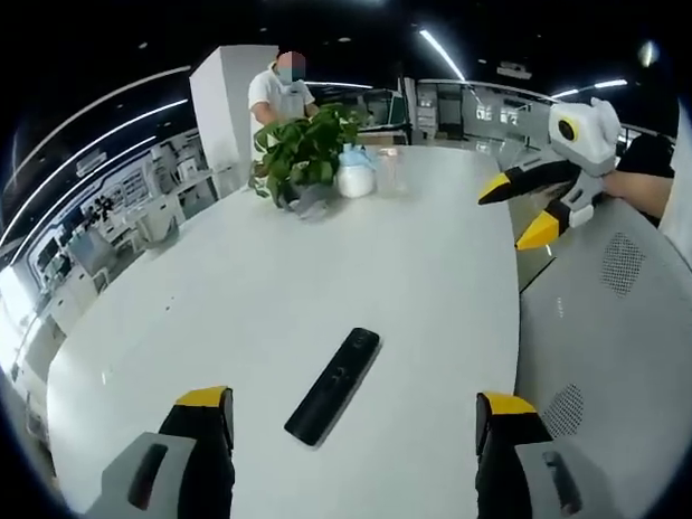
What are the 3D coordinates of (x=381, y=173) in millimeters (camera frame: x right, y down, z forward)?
(95, -234, 610)

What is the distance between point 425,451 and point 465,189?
2.245 feet

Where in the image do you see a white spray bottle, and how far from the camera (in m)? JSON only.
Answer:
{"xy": [353, 176], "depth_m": 0.631}

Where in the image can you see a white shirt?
(277, 94)

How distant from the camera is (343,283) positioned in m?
0.374

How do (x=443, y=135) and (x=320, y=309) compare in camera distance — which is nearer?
(x=320, y=309)

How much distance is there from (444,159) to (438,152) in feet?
0.541

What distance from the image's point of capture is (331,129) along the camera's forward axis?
58.7 cm

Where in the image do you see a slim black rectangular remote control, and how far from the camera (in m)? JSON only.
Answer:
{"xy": [332, 370], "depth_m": 0.241}

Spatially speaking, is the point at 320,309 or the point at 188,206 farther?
the point at 188,206

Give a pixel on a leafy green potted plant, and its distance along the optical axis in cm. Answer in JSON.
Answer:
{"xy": [300, 156], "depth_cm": 59.3}

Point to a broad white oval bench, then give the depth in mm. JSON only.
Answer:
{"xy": [322, 267], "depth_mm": 418}

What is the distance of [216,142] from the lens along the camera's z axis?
2536 mm

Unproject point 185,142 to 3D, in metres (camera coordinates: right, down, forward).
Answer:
(-3.112, -2.299, 3.366)

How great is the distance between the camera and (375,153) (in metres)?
0.591

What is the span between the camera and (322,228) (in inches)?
21.20

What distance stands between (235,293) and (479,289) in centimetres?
41.3

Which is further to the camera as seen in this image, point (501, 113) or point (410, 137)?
point (501, 113)

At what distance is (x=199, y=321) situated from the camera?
0.352 meters

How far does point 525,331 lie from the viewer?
23.6cm

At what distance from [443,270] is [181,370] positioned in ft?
1.473

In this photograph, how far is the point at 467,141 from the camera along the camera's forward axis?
439.6 centimetres
